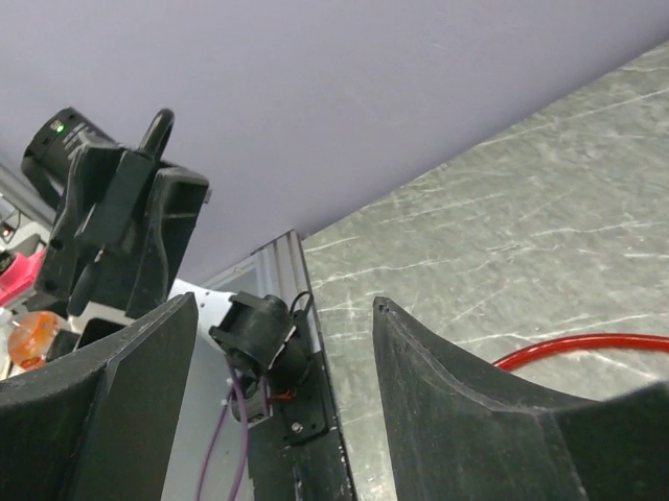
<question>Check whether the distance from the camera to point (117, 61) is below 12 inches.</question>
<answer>No.</answer>
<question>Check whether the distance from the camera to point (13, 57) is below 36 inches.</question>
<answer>Yes.</answer>
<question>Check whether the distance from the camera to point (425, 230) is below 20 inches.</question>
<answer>No.</answer>
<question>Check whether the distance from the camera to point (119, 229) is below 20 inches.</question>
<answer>Yes.</answer>
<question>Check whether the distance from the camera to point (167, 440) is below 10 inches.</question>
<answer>Yes.</answer>
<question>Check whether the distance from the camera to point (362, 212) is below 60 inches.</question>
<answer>Yes.</answer>
